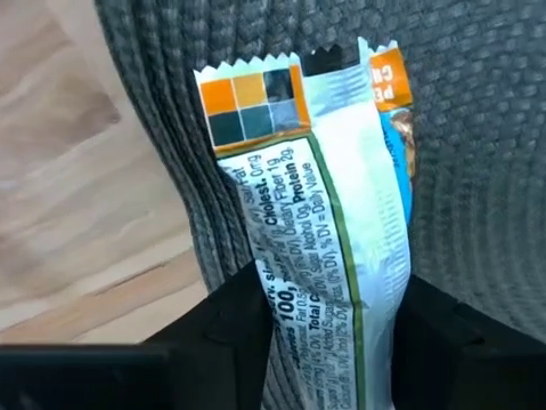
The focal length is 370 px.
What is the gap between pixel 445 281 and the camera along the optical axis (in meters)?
0.105

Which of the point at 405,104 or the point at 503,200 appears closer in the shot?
the point at 405,104

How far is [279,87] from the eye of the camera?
0.063 m

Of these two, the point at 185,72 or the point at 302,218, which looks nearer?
the point at 302,218

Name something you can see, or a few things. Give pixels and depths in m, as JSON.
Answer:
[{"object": "granola bar", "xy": [312, 217], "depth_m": 0.065}]

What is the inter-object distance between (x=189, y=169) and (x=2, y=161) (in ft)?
0.185

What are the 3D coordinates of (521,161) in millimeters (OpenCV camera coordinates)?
(63, -11, 90)

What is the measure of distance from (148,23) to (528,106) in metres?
0.093

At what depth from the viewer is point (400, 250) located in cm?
6.8

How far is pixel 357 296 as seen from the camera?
0.068 m

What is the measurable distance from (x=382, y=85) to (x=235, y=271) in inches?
2.71

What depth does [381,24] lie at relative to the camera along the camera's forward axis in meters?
0.083

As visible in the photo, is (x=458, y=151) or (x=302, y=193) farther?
(x=458, y=151)

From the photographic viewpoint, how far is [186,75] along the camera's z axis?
89 millimetres

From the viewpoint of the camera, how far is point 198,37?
8.5 centimetres

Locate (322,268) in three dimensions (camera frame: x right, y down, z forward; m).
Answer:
(0.009, 0.012, 0.067)

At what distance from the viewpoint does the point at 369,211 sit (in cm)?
6.5

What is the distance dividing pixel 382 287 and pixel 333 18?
0.061 meters
